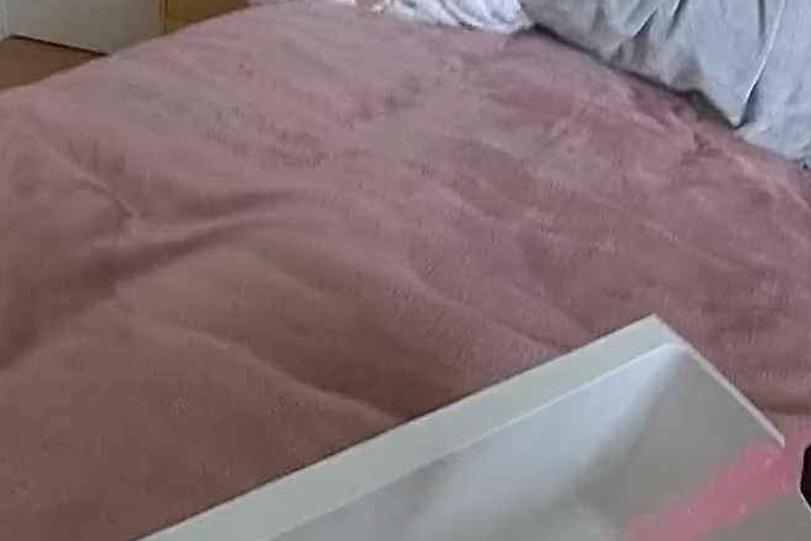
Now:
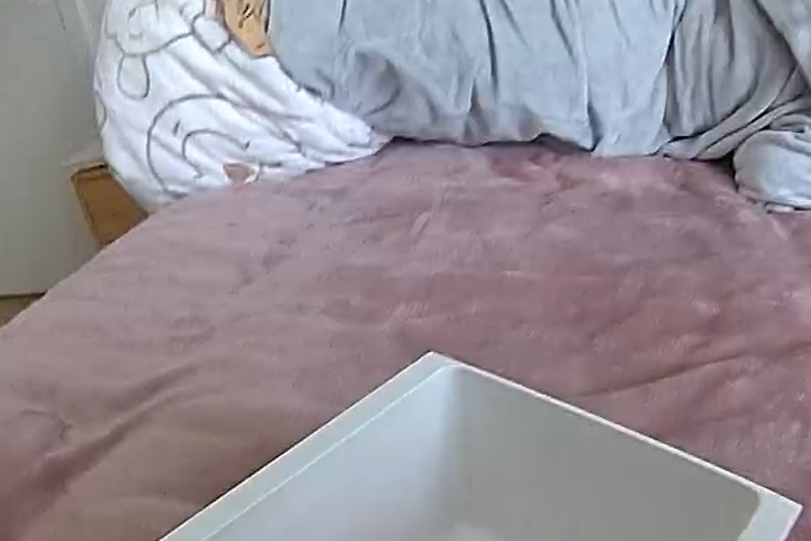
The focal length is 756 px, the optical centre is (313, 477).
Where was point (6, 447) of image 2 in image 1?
[48, 218]
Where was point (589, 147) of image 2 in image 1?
[735, 124]
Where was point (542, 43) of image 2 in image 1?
[738, 7]
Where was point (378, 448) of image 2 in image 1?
[578, 411]
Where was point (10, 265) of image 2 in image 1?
[55, 11]
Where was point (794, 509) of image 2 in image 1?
out of view
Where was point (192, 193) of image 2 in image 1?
out of view
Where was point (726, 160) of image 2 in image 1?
out of view
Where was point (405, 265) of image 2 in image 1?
[541, 168]
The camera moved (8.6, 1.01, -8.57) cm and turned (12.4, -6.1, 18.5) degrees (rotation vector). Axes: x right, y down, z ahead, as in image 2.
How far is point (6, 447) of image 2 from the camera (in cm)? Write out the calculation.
Same point in image 1: (48, 218)
Lens distortion: too large to triangulate
Estimated depth ≈ 49.9 cm
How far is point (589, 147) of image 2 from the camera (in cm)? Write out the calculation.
Same point in image 1: (735, 124)
Lens distortion: too large to triangulate
Estimated depth ≈ 80.3 cm
